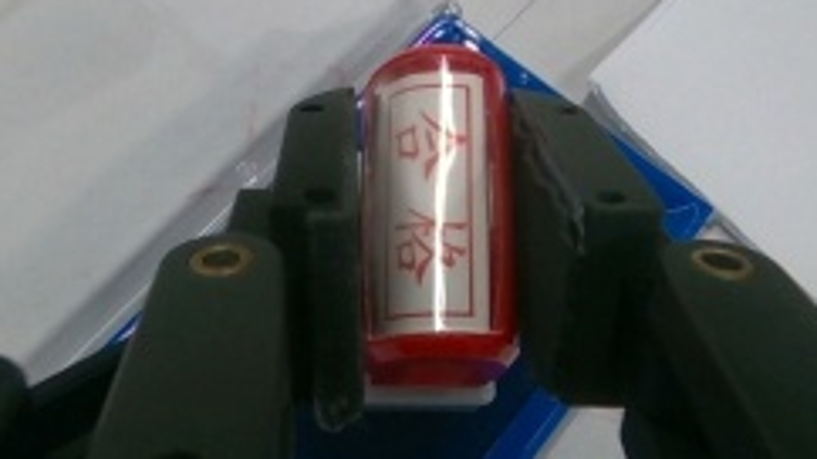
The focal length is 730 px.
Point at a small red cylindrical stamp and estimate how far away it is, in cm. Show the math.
Pixel: (437, 271)
Edges: (440, 45), (440, 386)
Size in pixels = 386 - 45 = 341 px
Actual size ≈ 5.0 cm
Depth = focal length × actual size / size in pixels = 730 × 5.0 / 341 = 10.7 cm
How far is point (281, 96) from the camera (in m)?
0.19
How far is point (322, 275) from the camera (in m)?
0.09
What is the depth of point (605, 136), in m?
0.10
